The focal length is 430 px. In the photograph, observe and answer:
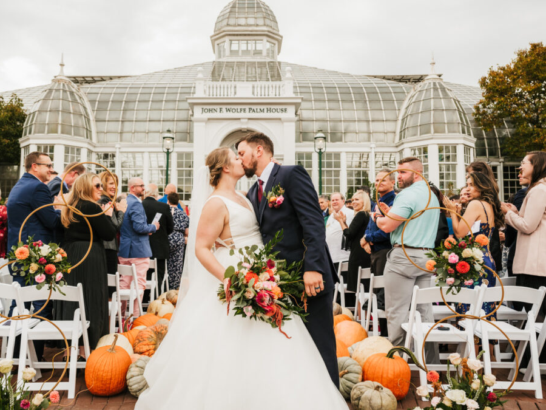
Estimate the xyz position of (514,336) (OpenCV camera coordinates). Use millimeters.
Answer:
(2216, 1203, 4071)

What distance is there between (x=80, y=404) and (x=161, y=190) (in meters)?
18.9

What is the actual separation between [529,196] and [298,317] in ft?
10.3

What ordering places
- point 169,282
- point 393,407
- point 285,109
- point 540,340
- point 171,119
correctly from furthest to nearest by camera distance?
point 171,119 → point 285,109 → point 169,282 → point 540,340 → point 393,407

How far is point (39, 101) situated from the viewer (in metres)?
20.8

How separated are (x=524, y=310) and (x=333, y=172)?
57.4ft

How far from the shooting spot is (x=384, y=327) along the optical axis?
6115 mm

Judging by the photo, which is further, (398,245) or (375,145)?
(375,145)

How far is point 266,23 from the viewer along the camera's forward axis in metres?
27.2

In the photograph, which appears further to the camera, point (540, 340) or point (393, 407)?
point (540, 340)

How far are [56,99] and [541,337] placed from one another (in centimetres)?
2228

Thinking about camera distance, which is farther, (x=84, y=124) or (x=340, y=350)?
(x=84, y=124)

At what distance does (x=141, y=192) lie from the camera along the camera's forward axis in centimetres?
744

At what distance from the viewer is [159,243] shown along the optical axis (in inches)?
314

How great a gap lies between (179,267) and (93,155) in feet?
52.7

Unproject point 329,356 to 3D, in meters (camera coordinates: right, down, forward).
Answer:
(0.41, 1.11, 3.19)

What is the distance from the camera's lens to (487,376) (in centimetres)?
231

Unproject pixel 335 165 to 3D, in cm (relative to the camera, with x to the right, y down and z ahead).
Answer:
(321, -205, 2260)

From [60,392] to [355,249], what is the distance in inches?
169

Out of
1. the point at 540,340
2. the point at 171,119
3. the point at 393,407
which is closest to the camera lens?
the point at 393,407

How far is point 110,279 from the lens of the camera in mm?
5305

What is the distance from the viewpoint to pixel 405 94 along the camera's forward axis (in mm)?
24625

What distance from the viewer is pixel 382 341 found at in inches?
169
